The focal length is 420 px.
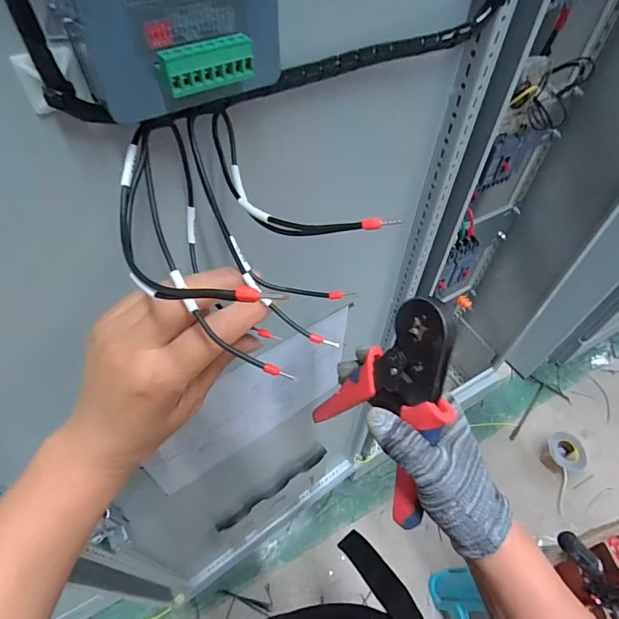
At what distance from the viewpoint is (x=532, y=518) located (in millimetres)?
1284

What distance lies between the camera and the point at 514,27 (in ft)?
1.159

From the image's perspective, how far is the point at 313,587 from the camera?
116.6 centimetres

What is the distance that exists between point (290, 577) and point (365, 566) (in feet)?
2.851

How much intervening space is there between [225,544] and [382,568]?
2.181 ft

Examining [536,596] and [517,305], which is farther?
[517,305]

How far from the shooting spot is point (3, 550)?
23.4 cm

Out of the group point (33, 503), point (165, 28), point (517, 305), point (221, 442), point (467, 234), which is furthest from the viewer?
point (517, 305)

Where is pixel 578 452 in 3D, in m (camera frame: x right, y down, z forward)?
(0.904, 0.481, 1.365)

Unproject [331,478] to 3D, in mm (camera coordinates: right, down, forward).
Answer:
(59, 446, 1082)

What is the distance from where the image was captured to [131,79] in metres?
0.190

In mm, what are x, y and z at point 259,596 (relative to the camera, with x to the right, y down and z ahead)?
(-139, 807, 1152)

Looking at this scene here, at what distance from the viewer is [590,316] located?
1.399 m

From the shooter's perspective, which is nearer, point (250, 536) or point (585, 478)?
point (250, 536)

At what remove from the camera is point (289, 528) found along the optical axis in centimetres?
126.2

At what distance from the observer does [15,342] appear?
0.396 metres

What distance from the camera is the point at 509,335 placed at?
133.9 cm

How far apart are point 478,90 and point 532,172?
752 mm

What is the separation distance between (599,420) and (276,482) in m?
1.293

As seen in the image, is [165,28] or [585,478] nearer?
[165,28]

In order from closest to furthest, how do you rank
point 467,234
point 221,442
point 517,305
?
point 221,442, point 467,234, point 517,305

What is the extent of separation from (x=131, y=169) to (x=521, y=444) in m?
1.591

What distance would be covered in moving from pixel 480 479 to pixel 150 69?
301mm
